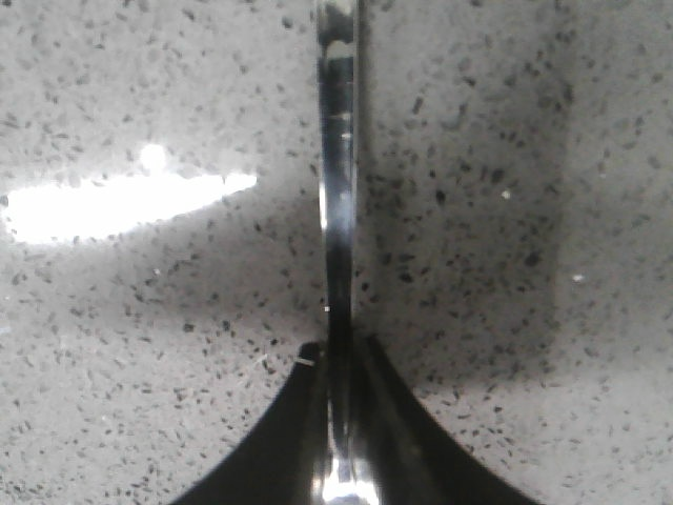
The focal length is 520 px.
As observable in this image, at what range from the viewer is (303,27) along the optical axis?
0.103 metres

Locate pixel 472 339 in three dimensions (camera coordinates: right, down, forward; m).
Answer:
(0.034, 0.024, 0.128)

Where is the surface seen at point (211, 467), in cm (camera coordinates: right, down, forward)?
(-3.2, 6.0, 13.9)

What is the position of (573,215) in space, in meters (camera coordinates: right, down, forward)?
(0.054, -0.006, 0.118)

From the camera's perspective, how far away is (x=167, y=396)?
131 millimetres

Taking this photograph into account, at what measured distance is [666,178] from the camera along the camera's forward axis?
11.6cm

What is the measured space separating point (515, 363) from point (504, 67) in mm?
71

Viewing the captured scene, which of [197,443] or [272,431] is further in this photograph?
[197,443]

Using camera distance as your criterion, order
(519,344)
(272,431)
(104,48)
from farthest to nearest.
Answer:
(519,344), (104,48), (272,431)

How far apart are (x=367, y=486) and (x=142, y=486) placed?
8.1 cm

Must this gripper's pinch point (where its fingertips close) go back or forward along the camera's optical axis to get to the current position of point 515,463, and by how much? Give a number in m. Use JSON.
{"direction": "forward", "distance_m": 0.025}

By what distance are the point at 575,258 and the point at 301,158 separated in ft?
0.222

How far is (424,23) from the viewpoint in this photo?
0.103 meters

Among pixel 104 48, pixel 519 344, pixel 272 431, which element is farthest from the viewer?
pixel 519 344

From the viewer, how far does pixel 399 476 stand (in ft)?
0.226

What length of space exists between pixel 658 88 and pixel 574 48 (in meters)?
0.021

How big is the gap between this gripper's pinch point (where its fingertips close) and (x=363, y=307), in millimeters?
18

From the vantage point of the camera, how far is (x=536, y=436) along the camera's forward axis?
0.454 ft

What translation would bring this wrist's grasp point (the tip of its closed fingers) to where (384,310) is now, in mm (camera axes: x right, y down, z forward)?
(9, -15, 8)

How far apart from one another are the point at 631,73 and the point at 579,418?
86 mm

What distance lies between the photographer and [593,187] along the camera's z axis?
11.6cm

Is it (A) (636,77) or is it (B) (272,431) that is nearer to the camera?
(B) (272,431)

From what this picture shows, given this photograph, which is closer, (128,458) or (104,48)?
(104,48)

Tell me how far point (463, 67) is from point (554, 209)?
0.038m

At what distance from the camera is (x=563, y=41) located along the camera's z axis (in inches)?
4.14

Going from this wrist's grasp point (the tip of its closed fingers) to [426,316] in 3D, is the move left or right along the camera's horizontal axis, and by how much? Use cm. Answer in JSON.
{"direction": "right", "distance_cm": 2.0}

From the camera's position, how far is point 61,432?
0.133m
